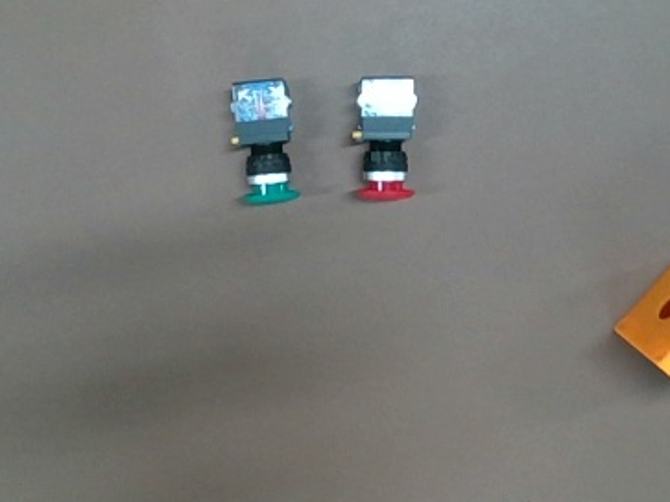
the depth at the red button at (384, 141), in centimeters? 45.7 cm
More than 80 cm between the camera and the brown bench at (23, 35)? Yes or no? no
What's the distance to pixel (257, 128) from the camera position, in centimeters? 45.3 cm
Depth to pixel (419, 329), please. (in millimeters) 507 mm
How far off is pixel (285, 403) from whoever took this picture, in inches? 20.4 in
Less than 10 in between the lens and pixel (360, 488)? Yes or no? no
